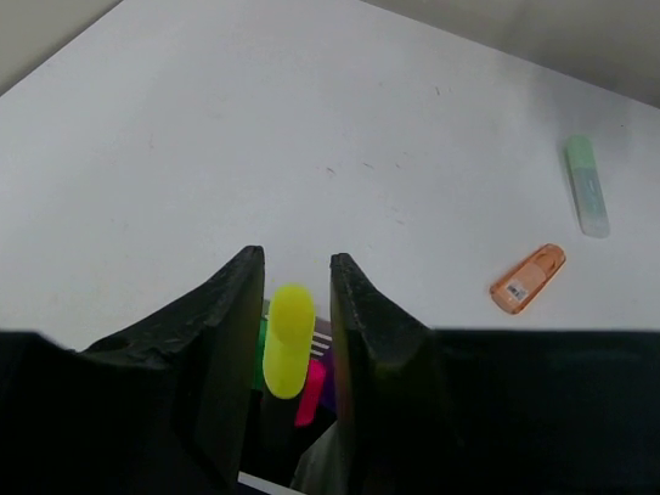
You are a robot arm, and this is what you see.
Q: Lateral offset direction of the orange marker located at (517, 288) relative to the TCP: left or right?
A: right
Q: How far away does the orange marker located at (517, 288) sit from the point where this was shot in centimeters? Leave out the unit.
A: 37.2
